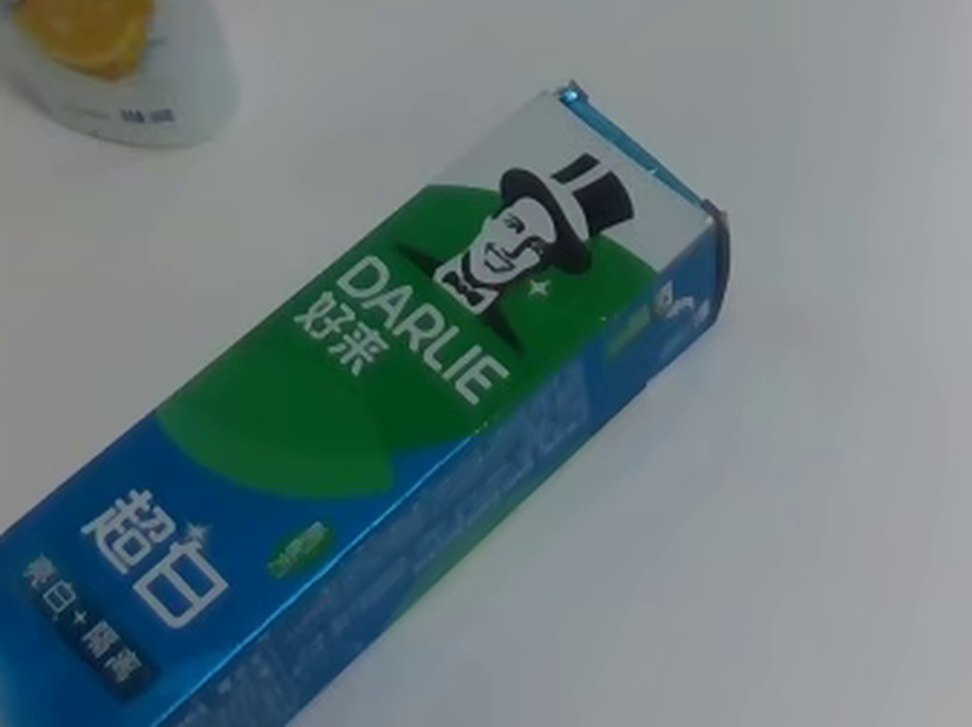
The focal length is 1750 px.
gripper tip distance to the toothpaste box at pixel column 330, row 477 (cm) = 25.5
